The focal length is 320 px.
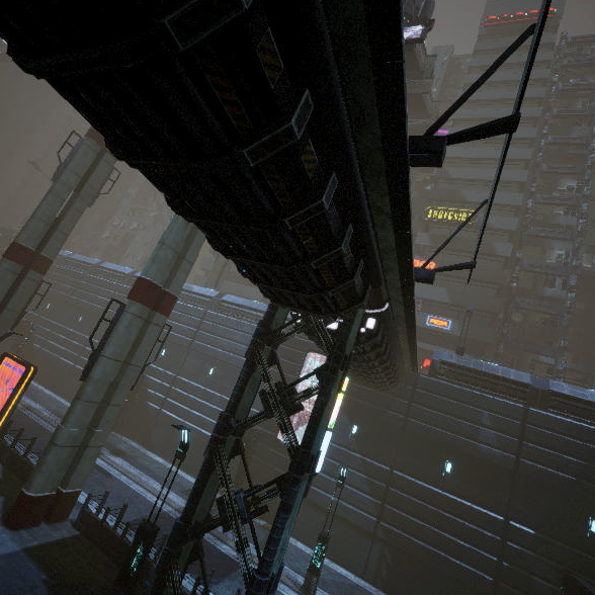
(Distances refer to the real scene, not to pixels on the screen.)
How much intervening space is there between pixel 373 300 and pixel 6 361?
17606 millimetres

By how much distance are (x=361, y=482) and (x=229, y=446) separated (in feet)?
42.5

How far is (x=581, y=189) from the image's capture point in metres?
34.5

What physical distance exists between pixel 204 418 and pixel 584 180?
4236 cm

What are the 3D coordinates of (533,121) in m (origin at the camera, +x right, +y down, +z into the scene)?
(26.45, -19.58, 36.37)

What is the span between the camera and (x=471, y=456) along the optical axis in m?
18.3

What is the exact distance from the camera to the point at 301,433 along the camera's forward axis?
2175 cm

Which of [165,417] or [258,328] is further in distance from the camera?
[165,417]

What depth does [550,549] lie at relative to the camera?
15527 mm

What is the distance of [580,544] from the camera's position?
50.6 feet

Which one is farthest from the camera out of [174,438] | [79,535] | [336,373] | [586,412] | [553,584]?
[174,438]

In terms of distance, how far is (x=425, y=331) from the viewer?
31.3 metres

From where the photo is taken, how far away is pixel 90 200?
2176 cm

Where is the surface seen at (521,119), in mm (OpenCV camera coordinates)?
(25522, -20146, 37011)

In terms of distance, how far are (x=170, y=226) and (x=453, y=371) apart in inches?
740

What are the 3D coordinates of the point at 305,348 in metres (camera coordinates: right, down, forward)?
(0.58, 3.85, 24.06)

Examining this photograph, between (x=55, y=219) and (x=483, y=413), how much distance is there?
92.9 feet

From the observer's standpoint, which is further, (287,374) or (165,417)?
(165,417)

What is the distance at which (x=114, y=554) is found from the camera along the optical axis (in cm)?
1194

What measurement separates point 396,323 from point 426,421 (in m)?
9.56

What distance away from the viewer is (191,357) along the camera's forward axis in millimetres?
27397

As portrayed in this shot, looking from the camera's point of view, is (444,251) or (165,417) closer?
(165,417)

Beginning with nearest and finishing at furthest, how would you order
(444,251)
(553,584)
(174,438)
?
(553,584) → (174,438) → (444,251)
